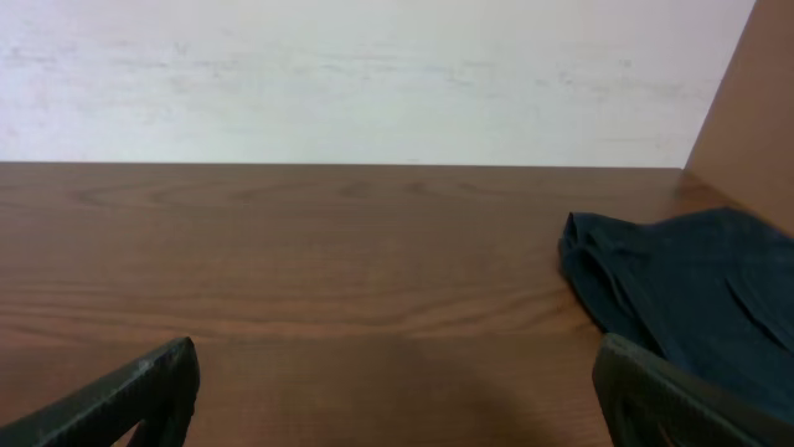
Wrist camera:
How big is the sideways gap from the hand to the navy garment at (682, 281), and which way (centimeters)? right: 25.5 centimeters
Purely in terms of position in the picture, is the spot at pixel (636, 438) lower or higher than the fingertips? lower
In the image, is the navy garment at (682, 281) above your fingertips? yes
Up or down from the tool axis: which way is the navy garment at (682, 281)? down
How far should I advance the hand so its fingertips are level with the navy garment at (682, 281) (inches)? roughly 9.0 inches
